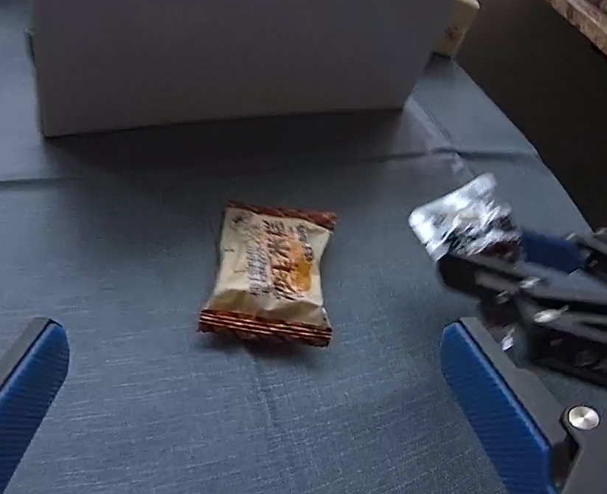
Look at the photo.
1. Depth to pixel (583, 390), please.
24.5 cm
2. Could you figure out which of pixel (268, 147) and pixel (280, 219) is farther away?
pixel (268, 147)
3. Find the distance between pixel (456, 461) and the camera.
19.8 cm
